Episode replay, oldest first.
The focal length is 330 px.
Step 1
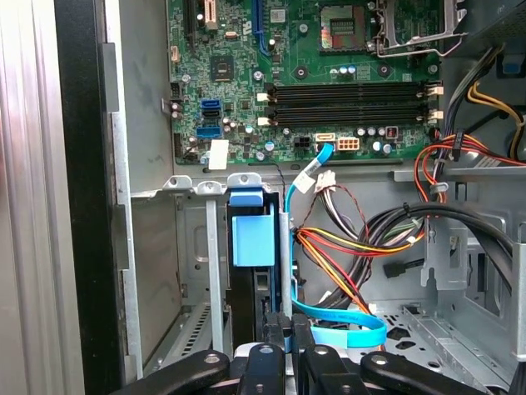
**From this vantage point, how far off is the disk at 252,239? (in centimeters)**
16.9

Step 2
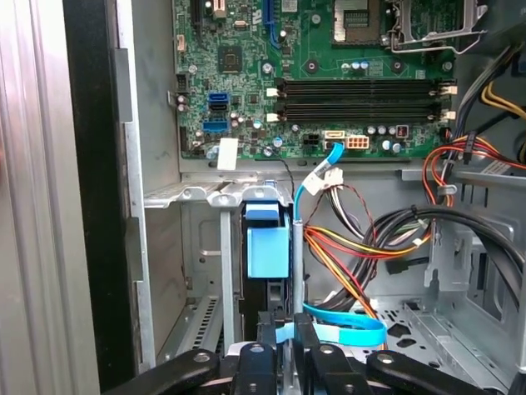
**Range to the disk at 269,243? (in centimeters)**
16.8

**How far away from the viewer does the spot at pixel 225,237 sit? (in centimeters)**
17.2

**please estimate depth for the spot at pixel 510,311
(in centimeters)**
22.1

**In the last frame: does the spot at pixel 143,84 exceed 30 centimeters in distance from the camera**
No.

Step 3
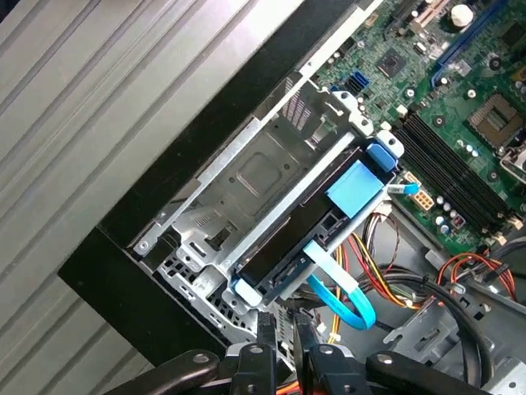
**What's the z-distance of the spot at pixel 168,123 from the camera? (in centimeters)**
34.3

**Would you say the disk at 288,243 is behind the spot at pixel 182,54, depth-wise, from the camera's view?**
No.

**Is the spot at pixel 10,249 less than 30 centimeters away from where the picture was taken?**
No.

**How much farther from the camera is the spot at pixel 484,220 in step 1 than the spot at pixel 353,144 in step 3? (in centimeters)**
2.8

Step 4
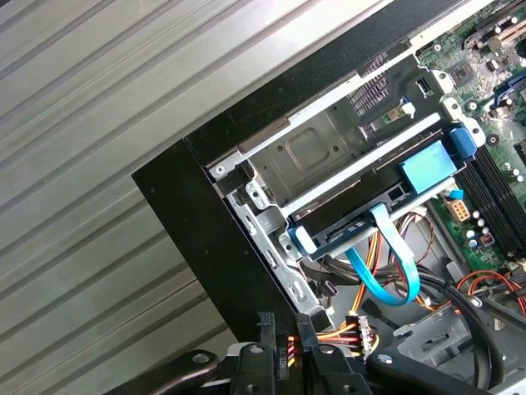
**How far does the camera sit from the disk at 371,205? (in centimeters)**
19.4

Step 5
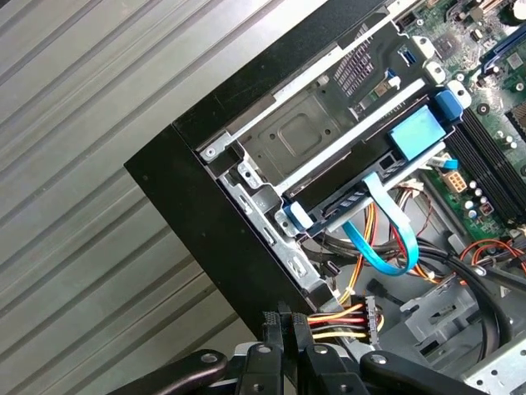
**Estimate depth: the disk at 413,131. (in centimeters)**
18.9

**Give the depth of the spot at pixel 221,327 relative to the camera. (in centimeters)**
36.2

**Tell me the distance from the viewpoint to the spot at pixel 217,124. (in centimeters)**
17.6

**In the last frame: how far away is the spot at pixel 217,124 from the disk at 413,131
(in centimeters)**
11.2

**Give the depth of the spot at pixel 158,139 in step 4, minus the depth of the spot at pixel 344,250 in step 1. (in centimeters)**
10.4

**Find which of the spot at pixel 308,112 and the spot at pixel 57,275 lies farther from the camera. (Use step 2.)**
spot at pixel 57,275

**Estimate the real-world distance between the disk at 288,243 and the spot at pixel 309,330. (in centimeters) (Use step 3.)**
6.3

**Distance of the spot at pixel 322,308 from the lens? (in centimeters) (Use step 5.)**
18.4

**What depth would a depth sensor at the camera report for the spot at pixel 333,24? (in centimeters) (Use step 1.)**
29.4

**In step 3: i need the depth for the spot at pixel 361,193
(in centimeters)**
18.3

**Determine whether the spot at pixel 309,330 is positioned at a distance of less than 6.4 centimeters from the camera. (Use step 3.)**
No.

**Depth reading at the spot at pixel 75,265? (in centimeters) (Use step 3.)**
17.1

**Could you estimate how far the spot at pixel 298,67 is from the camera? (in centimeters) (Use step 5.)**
17.4

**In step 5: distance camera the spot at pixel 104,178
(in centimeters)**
36.0

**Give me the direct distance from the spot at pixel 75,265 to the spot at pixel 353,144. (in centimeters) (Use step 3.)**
16.5

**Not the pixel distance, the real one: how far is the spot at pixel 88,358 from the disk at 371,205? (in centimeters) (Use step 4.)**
36.0

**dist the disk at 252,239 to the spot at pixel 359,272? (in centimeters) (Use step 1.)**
12.9

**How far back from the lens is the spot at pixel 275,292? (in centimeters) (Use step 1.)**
17.9

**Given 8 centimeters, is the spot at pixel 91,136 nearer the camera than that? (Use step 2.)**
No.

